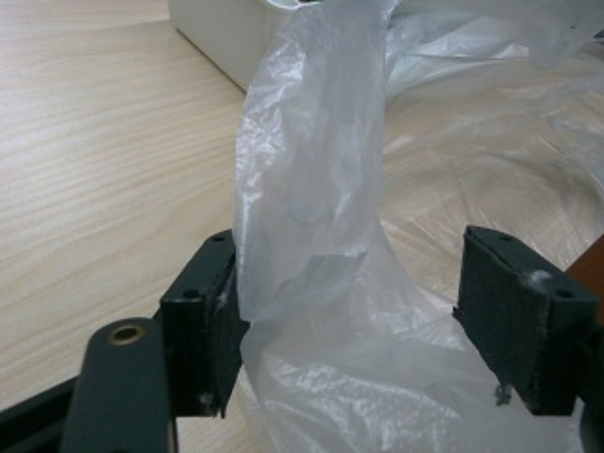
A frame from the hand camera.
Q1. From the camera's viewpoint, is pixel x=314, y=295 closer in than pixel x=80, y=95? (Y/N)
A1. Y.

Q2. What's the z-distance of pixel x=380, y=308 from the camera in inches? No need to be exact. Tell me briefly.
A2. Relative to the camera, pixel x=380, y=308 sits at a depth of 8 inches.

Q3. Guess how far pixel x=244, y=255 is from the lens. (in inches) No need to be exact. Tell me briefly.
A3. Pixel x=244, y=255 lies at roughly 4 inches from the camera.

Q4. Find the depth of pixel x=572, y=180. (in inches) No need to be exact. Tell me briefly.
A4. Along the camera's viewing axis, pixel x=572, y=180 is 11 inches out.

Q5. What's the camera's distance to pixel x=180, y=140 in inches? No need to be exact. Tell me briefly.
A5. The depth of pixel x=180, y=140 is 10 inches.

